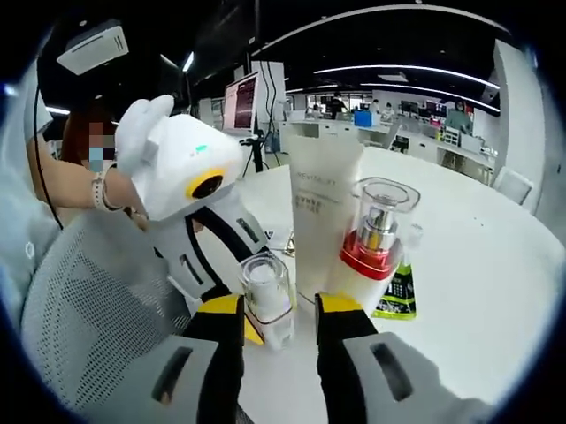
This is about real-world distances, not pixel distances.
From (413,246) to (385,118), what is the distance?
4.800 metres

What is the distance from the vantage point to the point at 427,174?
0.573 metres

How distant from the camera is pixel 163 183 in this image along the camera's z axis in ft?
0.277

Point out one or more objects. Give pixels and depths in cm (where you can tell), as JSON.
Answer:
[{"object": "white Revitalift tube", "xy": [320, 208], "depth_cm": 12.5}, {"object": "green sachet", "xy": [398, 296], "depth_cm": 18.8}, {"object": "white table", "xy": [495, 274]}, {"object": "white mesh basket wall", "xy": [88, 301]}]

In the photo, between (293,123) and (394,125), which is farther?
(293,123)

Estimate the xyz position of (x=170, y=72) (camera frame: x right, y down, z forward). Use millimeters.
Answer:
(-949, -1198, 1050)

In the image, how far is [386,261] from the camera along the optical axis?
93mm

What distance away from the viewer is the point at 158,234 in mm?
116

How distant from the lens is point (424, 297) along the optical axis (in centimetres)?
17.6

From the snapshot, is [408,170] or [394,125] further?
[394,125]

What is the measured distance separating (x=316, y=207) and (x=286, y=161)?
3.304 m

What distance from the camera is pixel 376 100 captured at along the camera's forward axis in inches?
167.12

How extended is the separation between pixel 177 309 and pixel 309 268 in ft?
0.621

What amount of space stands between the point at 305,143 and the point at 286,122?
12.172ft

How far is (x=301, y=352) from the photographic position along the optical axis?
0.500 ft

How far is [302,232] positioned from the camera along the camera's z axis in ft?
0.474

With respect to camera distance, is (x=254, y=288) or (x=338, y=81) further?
(x=338, y=81)

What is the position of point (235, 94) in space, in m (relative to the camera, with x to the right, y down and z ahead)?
(-0.185, -0.482, 0.643)
